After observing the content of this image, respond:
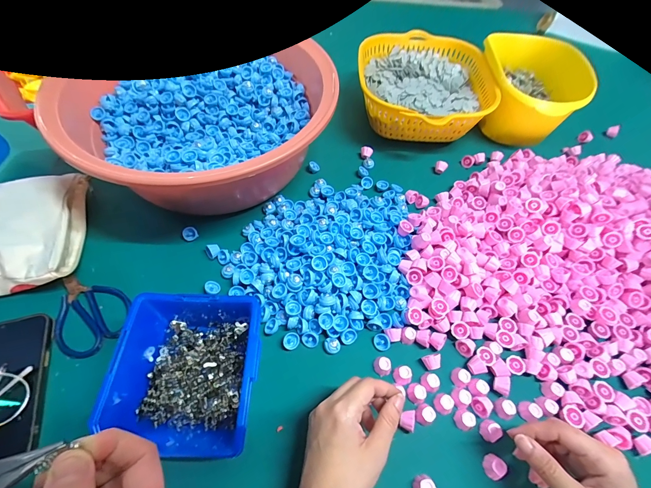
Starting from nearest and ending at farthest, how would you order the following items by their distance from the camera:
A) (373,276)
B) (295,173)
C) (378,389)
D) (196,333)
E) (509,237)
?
(378,389) → (196,333) → (373,276) → (509,237) → (295,173)

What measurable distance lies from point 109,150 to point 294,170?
0.257 meters

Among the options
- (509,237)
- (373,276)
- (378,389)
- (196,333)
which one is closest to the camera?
(378,389)

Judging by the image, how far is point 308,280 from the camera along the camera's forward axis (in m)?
0.373

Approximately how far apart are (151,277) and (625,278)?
63.3 cm

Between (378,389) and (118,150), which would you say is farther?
(118,150)

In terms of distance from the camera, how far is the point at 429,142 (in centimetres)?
53.8

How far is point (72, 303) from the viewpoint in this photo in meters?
0.372

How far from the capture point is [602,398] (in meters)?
0.340

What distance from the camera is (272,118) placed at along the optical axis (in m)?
0.494

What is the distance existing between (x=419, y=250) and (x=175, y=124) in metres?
0.398

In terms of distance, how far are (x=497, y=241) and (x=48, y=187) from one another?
592mm

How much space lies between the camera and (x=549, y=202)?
0.438 metres

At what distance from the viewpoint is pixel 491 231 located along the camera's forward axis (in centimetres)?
42.6

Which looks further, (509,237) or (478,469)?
(509,237)

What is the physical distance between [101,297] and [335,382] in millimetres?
304

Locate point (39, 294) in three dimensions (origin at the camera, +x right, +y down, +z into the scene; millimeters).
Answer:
(-349, 61, 377)

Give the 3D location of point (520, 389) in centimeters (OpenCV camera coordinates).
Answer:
(22.2, 16.6, 35.2)

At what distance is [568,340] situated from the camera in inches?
14.78

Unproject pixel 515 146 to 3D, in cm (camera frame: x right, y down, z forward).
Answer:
(33.6, -17.3, 54.7)

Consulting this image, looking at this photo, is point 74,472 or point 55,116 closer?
point 74,472

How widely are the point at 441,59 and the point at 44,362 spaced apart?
0.750 metres

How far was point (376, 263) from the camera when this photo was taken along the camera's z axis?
15.49 inches
